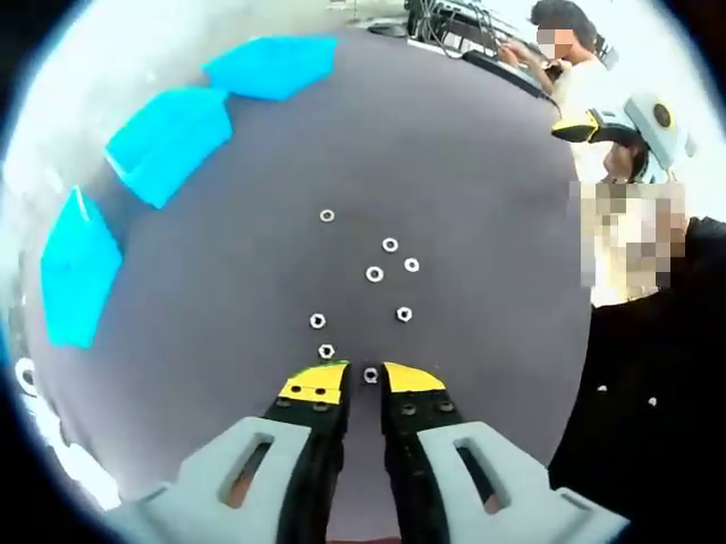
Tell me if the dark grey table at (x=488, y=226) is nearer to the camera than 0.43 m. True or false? true
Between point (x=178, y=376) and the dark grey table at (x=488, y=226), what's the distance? Straight line: 0.254 m.
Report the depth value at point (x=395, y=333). 0.137 m, roughly.
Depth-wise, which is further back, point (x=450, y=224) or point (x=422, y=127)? That would be point (x=422, y=127).
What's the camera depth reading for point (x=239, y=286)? Around 0.138 m.
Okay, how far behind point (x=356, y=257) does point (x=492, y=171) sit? 0.049 m.
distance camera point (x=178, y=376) Maybe 0.108 m.
